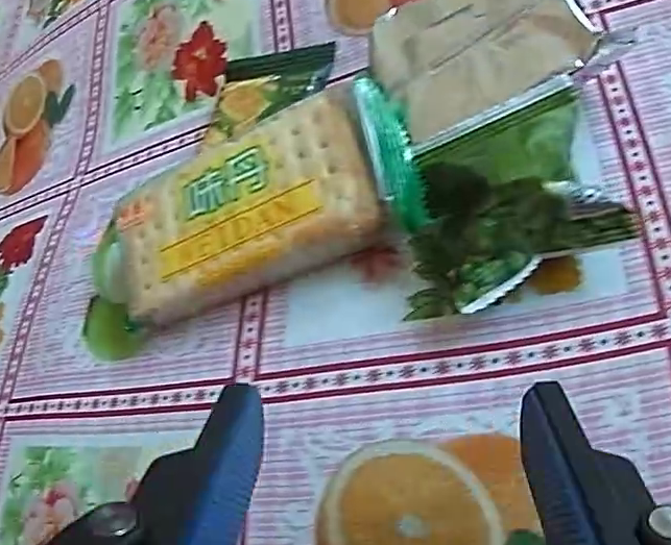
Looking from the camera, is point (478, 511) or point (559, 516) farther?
point (478, 511)

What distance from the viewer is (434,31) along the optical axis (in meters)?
0.196

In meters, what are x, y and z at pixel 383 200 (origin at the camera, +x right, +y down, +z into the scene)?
(0.013, -0.020, 0.180)

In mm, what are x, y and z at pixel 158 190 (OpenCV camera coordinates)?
(-60, -27, 211)

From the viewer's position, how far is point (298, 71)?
0.806 ft

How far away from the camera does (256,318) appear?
20.0 cm

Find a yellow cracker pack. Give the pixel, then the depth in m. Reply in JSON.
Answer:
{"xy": [254, 211], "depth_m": 0.191}

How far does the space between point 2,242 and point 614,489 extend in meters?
0.316

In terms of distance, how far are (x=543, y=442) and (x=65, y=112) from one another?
1.060 ft

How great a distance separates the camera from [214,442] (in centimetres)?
9.8

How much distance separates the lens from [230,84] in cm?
25.8

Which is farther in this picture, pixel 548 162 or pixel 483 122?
pixel 483 122

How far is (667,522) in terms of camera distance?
0.072m

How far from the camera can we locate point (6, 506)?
0.680 feet

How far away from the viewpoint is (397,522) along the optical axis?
0.484ft

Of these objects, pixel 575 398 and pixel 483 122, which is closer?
pixel 575 398

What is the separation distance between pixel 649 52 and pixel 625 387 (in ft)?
0.367

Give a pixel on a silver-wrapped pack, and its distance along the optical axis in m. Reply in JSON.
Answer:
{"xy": [477, 44], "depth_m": 0.187}
